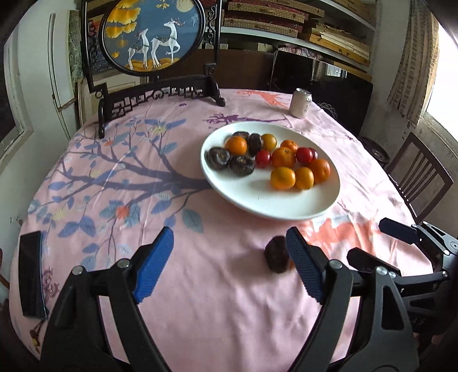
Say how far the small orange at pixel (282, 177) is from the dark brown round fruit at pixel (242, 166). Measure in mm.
66

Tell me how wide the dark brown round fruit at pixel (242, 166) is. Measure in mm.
40

